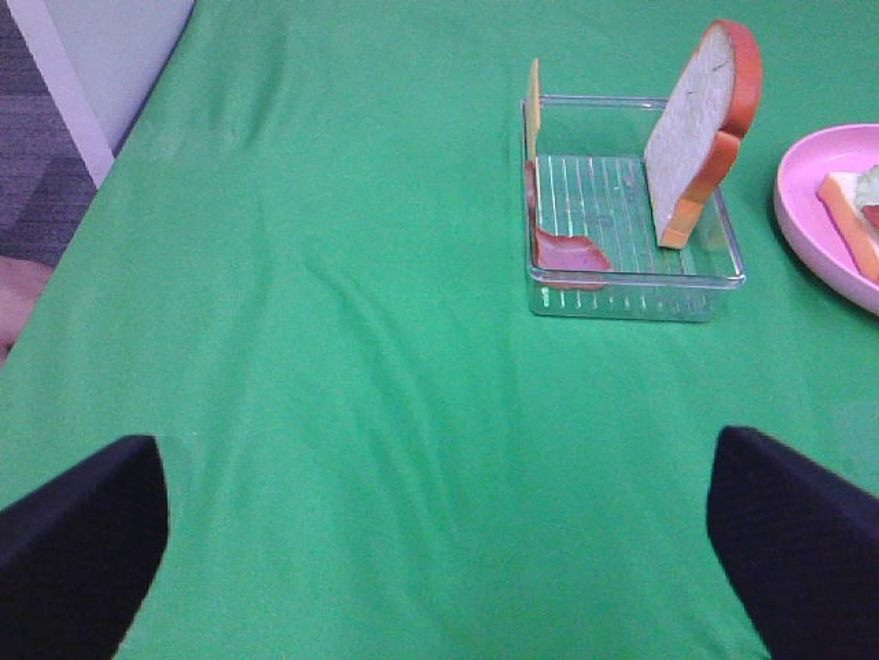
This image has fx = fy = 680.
Measured at the fingertips, my distance to the slice near <691, 151> is 402 mm.
